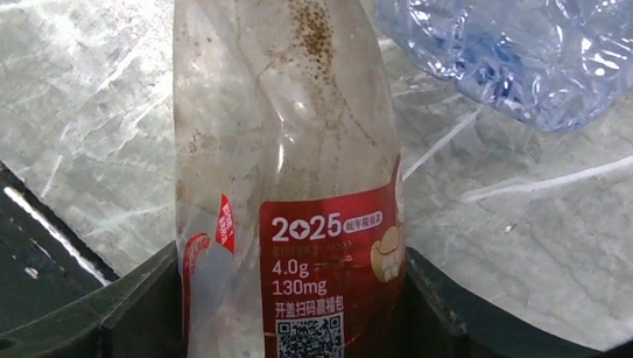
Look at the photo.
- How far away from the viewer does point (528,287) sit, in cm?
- 15.0 centimetres
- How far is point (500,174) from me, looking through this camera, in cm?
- 14.1 centimetres
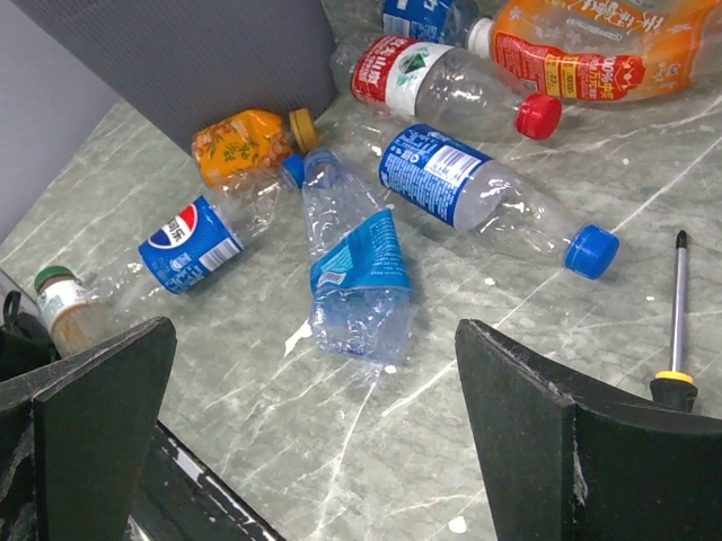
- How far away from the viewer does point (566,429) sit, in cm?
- 8.1 centimetres
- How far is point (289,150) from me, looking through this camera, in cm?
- 46.4 centimetres
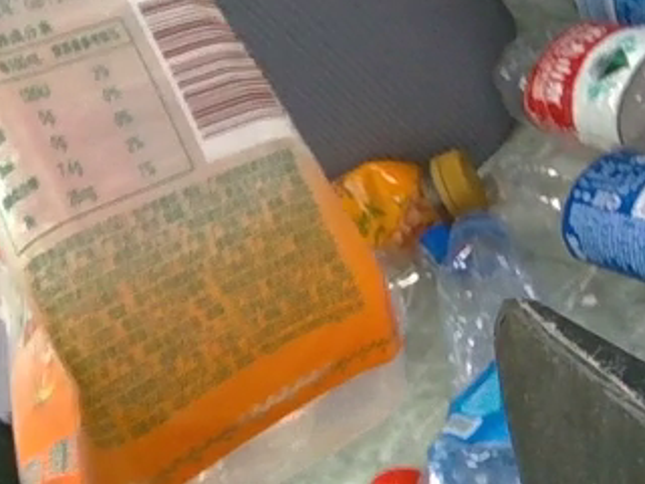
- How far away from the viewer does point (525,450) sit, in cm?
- 13.6 centimetres
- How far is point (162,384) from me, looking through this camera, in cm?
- 14.5 centimetres
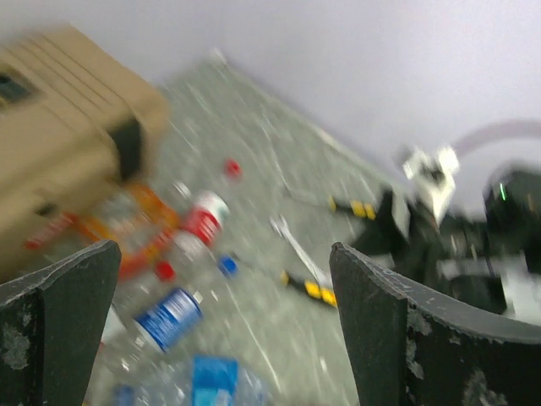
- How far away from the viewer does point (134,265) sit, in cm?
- 53.0 centimetres
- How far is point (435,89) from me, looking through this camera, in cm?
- 71.8 centimetres
